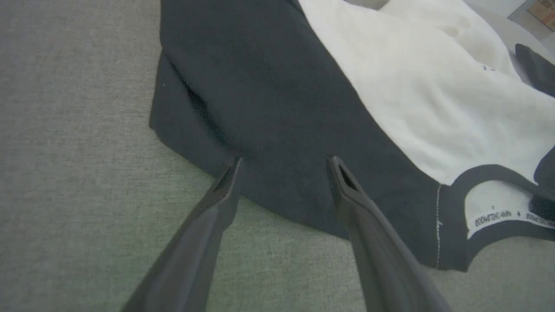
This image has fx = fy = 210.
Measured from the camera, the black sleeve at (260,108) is 6.1 inches away.
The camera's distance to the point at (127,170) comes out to 4.8 inches.
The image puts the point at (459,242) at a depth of 5.7 inches.
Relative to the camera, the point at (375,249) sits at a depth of 2.6 inches.
